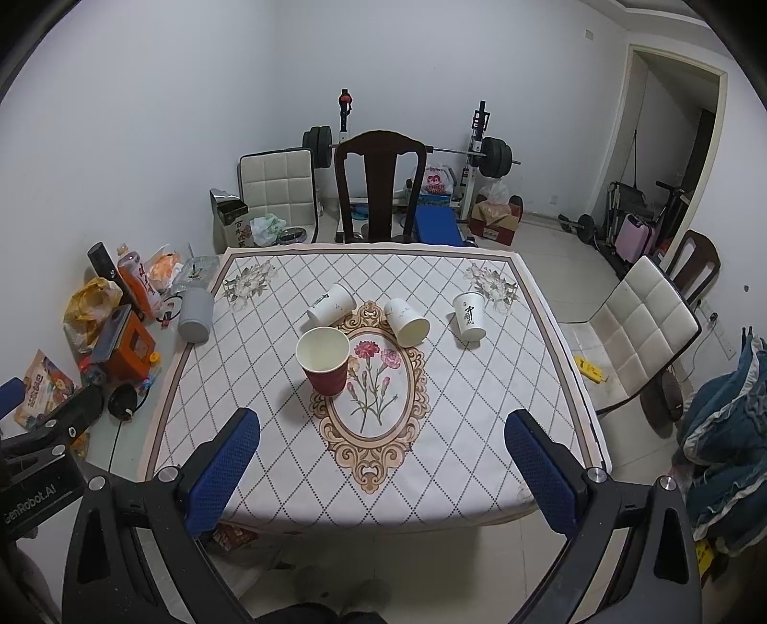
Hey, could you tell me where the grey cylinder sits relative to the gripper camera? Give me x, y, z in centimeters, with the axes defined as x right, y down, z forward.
-39.9, -1.5, 54.8
